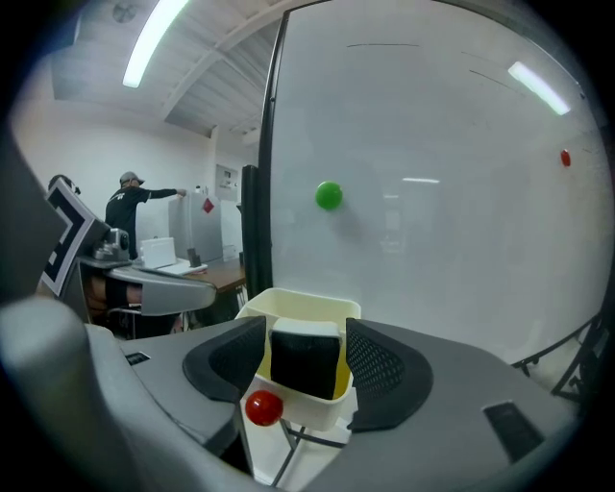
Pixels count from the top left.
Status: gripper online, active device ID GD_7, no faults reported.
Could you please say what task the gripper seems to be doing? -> Handling a whiteboard eraser at the cream container
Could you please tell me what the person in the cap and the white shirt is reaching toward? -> The person in the cap is actually wearing a dark shirt, and is reaching toward a grey, upright cabinet-like object.
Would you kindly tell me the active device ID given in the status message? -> GD_7
How far away from the viewer does the box at (300, 303) sit (millimetres)? Tell me briefly. -> Around 192mm.
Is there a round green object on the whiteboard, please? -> Yes, there is.
